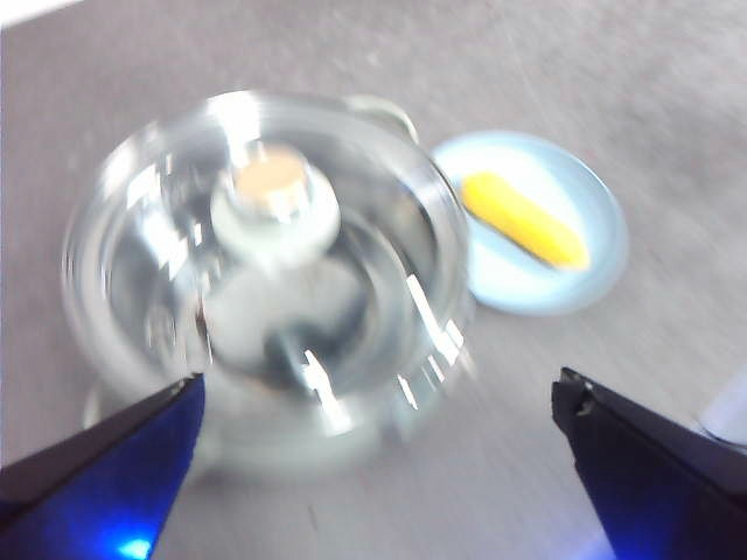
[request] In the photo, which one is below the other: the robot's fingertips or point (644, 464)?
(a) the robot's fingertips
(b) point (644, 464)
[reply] (b) point (644, 464)
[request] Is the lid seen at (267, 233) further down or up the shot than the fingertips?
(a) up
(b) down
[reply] (a) up
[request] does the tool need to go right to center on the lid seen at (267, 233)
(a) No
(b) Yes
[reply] (a) No
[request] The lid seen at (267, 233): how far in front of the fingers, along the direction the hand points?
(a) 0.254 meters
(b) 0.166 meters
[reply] (b) 0.166 meters
